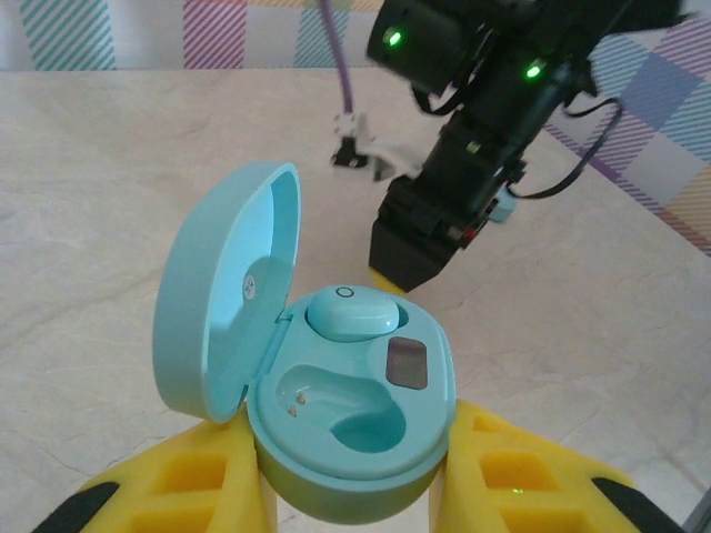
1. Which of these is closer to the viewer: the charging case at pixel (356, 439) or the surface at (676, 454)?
charging case at pixel (356, 439)
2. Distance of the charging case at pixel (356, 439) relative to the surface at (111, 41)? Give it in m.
0.623
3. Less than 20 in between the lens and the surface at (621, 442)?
yes
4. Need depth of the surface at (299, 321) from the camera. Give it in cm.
9.9
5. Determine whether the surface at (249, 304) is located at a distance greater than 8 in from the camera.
no
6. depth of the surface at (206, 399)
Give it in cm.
6.5
